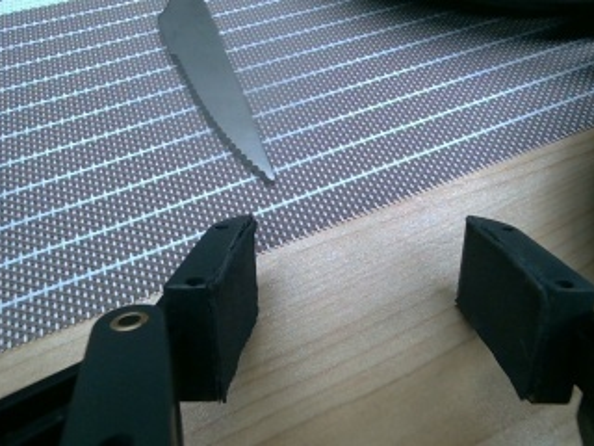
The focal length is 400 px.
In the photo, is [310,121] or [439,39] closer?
[310,121]

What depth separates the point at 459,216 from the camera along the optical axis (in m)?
0.118

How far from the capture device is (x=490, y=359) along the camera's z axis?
0.317 ft

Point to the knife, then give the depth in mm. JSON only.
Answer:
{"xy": [212, 84], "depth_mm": 150}

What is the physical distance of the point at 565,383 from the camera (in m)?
0.065

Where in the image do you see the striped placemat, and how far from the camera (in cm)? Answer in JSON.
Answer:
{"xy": [93, 186], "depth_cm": 12.9}

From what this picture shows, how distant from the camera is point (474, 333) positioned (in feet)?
0.328

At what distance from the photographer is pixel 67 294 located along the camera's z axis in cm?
11.1

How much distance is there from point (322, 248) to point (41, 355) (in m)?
0.076

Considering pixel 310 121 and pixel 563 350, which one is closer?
pixel 563 350

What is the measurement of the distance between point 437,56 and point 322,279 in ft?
0.341

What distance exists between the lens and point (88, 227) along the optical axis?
0.122 meters

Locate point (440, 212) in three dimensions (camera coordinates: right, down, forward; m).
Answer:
(0.043, -0.003, 0.119)

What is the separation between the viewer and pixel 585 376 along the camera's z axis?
61 mm

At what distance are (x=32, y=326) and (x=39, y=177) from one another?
0.164ft

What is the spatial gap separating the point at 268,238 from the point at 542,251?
2.75 inches

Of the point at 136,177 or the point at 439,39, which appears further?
the point at 439,39

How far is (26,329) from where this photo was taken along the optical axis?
0.107 m

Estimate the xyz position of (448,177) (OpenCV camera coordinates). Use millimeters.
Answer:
(48, -14, 125)
